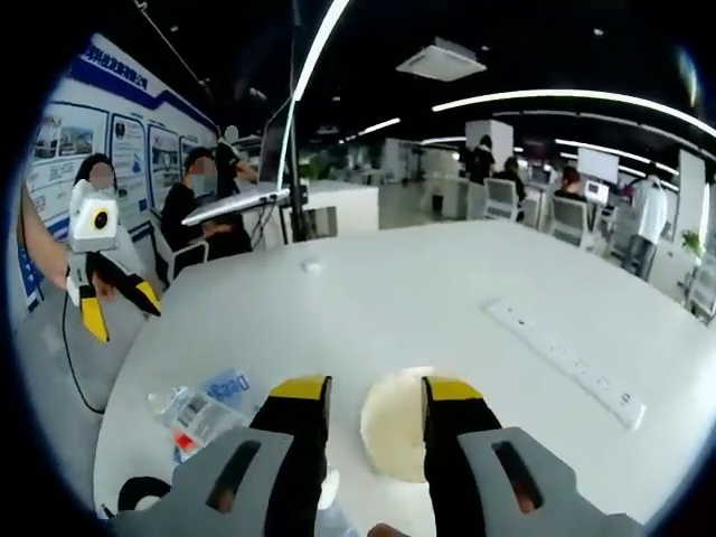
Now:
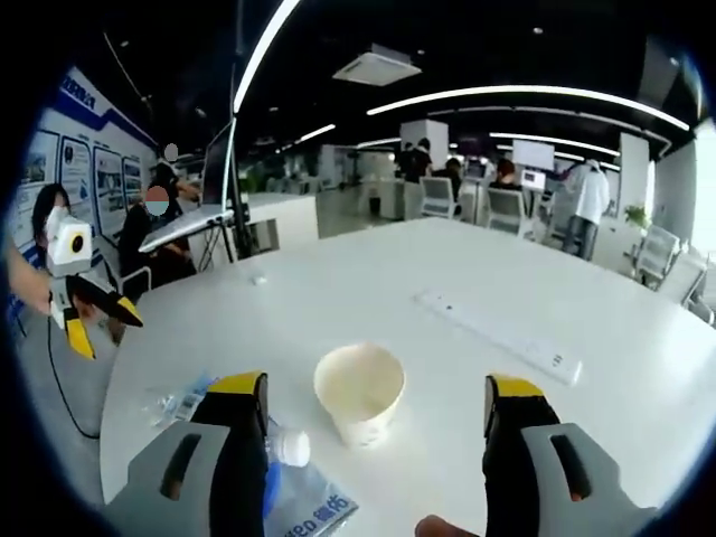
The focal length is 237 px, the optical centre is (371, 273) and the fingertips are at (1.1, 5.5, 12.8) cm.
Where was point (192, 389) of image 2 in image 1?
[210, 385]
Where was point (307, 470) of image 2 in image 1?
[329, 510]
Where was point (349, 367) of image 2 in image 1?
[408, 386]
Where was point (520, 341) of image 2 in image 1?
[592, 373]
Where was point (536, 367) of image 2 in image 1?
[604, 405]
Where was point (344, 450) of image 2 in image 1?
[374, 479]
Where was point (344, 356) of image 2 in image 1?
[403, 375]
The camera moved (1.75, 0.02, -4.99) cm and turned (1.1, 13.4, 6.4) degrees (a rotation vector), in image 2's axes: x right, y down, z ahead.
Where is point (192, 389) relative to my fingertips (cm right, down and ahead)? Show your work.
Match in image 1: (210, 385)
Lens distortion: too large to triangulate
Depth by eye: about 18.3 cm
Right of the camera: about -19.9 cm
Down from the camera: about 13.0 cm
Offset = (right, down, depth) - fingertips = (-19.9, 13.0, 18.3) - (1.1, 5.5, 12.8) = (-21.0, 7.5, 5.5) cm
If I closed now, would that point be between the fingertips? no
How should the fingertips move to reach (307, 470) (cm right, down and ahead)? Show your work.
Match in image 1: (329, 510)
Lens distortion: too large to triangulate
Depth by eye: about 14.1 cm
Right of the camera: about -5.4 cm
Down from the camera: about 16.5 cm
Offset = (right, down, depth) - fingertips = (-5.4, 16.5, 14.1) - (1.1, 5.5, 12.8) = (-6.5, 11.0, 1.3) cm
If I closed now, would that point be between the fingertips? no
